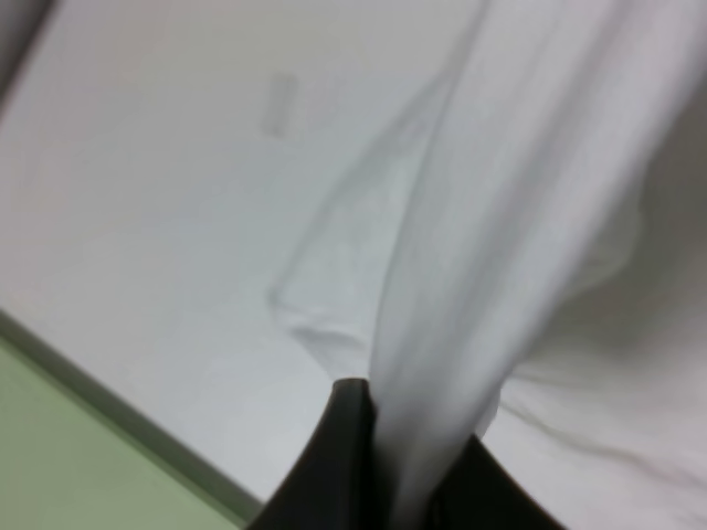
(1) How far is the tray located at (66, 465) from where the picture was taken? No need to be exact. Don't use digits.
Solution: thirty-five centimetres
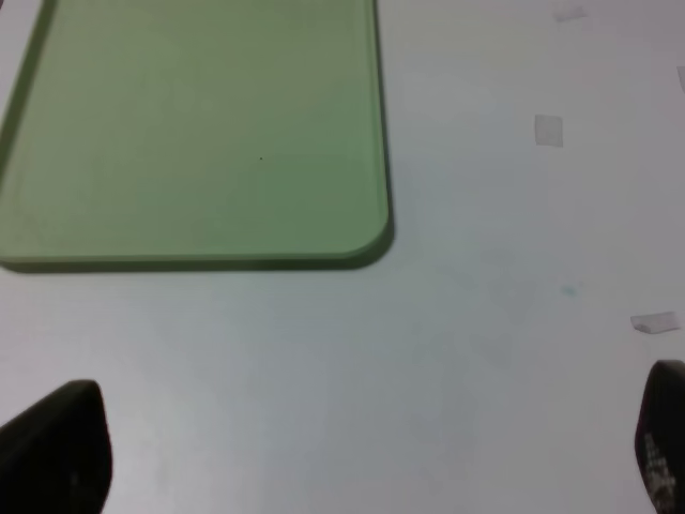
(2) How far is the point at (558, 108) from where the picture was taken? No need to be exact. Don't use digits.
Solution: fifty centimetres
